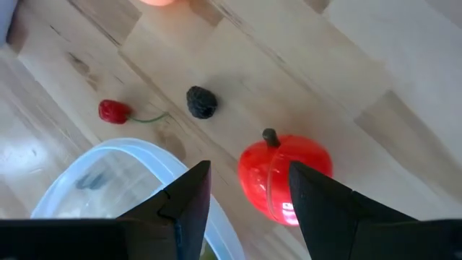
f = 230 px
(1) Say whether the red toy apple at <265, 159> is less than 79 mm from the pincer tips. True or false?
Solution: True.
